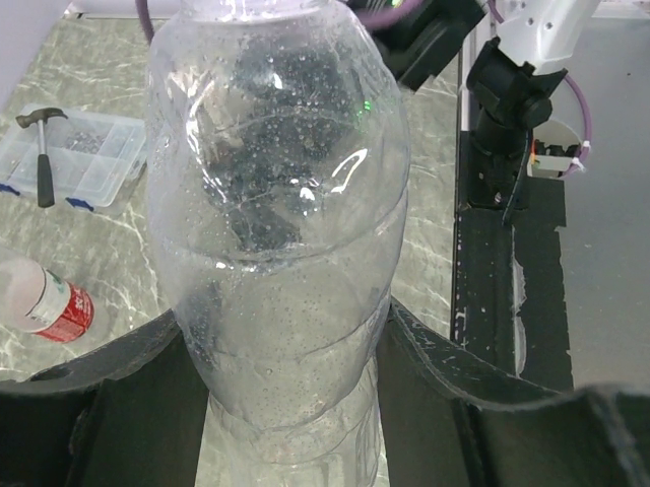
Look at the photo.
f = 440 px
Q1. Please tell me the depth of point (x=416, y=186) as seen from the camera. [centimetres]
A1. Roughly 56.0 centimetres from the viewpoint.

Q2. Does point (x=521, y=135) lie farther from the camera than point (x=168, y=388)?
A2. Yes

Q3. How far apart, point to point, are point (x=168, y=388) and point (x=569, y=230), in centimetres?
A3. I get 52.9 centimetres.

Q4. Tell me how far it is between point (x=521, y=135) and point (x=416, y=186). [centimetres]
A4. Somewhere around 13.3 centimetres.

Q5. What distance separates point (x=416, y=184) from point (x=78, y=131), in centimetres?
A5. Estimated: 46.8 centimetres.

